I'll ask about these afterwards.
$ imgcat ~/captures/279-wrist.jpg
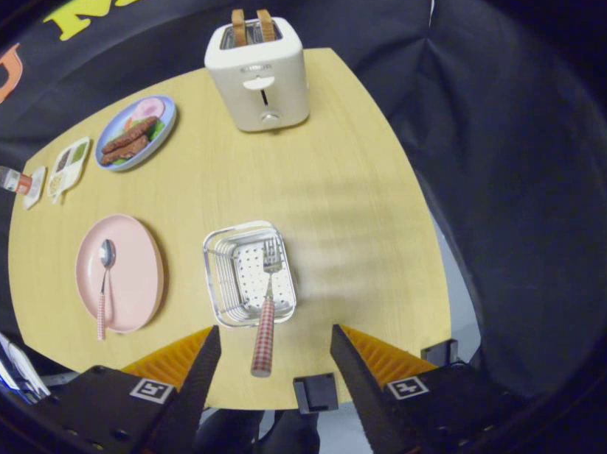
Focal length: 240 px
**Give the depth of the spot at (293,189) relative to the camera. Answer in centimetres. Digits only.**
33.5

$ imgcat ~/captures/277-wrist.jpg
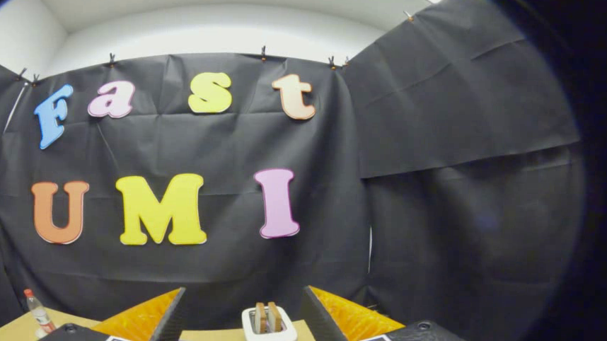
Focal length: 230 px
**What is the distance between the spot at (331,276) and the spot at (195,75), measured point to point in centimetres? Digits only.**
129.0

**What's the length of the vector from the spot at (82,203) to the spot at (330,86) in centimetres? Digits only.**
135.0

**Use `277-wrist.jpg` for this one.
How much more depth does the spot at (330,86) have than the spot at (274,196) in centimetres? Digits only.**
27.6

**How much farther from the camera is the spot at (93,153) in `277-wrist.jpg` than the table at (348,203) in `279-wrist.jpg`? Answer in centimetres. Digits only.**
31.2

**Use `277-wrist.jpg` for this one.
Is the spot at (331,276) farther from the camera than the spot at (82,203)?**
Yes.

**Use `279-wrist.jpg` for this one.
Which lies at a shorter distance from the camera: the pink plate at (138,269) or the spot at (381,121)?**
pink plate at (138,269)

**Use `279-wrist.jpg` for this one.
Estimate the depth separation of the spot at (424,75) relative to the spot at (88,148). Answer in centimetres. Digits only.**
18.9

